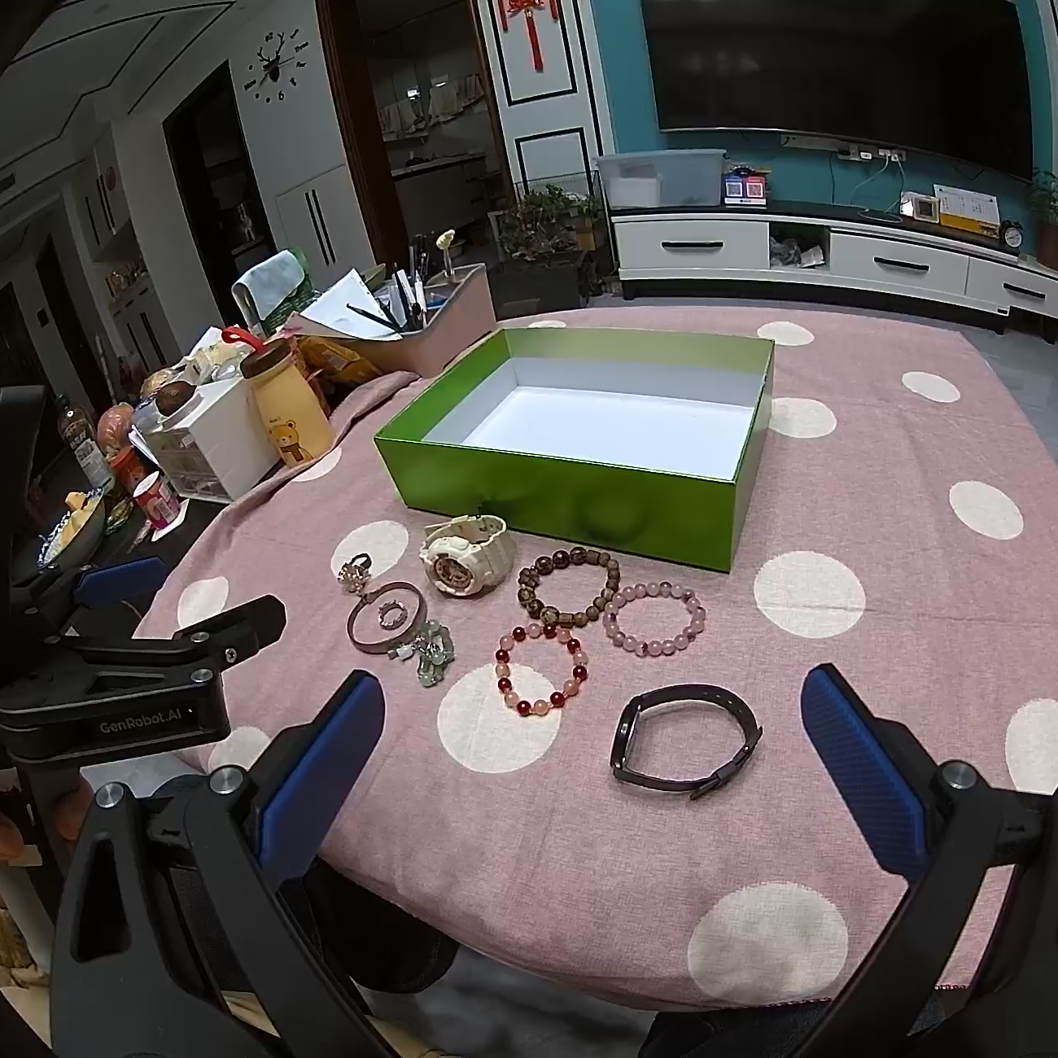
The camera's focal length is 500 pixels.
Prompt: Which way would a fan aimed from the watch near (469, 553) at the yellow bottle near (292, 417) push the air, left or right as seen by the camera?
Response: left

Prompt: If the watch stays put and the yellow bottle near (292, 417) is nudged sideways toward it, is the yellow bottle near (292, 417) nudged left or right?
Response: right

